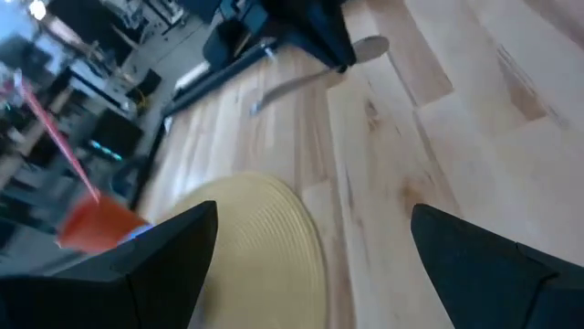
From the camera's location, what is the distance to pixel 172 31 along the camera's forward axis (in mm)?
5112

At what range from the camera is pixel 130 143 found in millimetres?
3588

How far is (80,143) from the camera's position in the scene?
10.928ft

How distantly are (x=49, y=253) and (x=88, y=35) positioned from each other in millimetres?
3125

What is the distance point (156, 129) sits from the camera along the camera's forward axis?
27.13 inches

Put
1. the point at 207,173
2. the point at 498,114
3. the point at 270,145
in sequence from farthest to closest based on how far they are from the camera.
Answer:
the point at 207,173
the point at 270,145
the point at 498,114

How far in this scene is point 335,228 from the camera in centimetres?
27.8

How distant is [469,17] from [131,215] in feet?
1.63

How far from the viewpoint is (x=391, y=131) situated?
0.30 meters

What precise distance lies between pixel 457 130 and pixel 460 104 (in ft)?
0.10

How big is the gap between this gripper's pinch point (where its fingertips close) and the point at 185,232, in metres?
0.05

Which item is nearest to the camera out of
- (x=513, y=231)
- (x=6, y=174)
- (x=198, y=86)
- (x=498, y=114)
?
(x=513, y=231)

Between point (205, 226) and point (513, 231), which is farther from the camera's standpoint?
point (513, 231)

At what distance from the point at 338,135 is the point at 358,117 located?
3.1cm

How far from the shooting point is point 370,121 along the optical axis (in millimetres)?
328

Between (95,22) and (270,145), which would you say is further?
(95,22)

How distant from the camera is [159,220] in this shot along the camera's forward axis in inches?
18.59

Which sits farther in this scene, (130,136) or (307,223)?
(130,136)

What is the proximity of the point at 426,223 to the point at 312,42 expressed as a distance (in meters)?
0.18

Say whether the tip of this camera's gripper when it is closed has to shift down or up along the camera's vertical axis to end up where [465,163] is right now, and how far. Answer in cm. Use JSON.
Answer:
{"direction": "up", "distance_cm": 2.3}

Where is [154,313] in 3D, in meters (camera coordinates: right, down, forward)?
(-0.031, 0.033, 0.066)

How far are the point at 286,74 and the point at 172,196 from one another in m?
0.28

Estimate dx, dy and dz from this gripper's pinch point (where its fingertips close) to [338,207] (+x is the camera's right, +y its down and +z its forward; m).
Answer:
(0.033, 0.020, 0.180)

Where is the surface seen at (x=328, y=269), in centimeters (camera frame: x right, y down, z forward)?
(3.0, 8.9, 25.9)

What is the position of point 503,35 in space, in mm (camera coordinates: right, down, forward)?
(207, -131, 289)

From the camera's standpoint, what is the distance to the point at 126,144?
11.590 feet

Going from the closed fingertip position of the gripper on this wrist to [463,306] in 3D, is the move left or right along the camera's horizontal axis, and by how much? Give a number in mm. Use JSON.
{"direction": "right", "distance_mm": 36}
